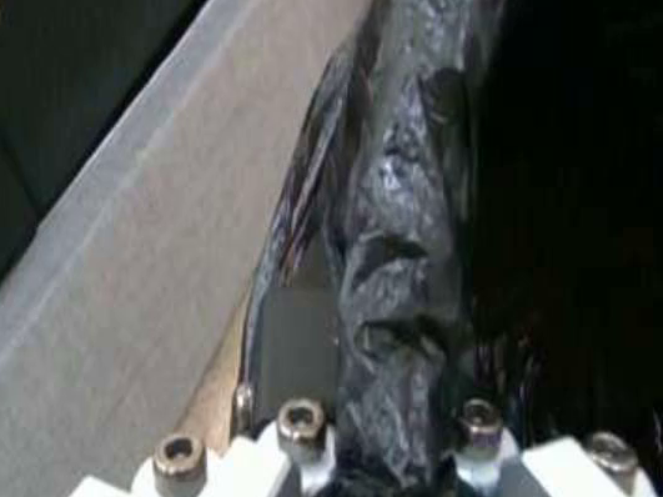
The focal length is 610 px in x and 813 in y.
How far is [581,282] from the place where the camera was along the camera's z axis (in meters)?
0.236

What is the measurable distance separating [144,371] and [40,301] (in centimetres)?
10.8

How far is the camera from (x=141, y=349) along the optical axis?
475mm

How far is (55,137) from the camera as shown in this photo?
42.9 centimetres

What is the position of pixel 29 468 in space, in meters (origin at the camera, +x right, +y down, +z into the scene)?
(-0.200, 0.109, 0.389)

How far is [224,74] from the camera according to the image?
1.813 feet

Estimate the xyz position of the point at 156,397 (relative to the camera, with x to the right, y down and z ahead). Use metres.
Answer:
(-0.144, 0.092, 0.494)

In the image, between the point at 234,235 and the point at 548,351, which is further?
the point at 234,235

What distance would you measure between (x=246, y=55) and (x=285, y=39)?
0.260 feet

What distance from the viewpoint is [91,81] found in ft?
1.504

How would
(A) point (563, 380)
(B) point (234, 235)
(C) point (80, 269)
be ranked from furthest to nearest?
(B) point (234, 235)
(C) point (80, 269)
(A) point (563, 380)

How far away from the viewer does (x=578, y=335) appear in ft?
0.777

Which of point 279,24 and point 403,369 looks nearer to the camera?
point 403,369

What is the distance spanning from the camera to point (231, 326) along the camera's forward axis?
0.582 meters

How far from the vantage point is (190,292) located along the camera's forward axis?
0.523 metres

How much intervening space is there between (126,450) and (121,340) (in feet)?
0.224

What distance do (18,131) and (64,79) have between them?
0.050m
